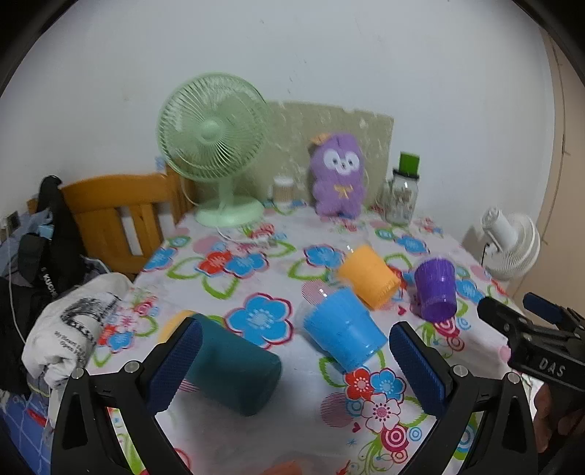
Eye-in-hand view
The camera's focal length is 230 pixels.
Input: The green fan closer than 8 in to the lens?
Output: Nope.
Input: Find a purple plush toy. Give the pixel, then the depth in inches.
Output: 338,175, 20 in
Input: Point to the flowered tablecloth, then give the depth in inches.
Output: 227,431, 6 in
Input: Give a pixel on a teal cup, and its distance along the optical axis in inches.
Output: 234,376, 6 in
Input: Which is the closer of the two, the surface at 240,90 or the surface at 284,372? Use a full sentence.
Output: Looking at the surface at 240,90 and the surface at 284,372, what sits nearer the lens is the surface at 284,372.
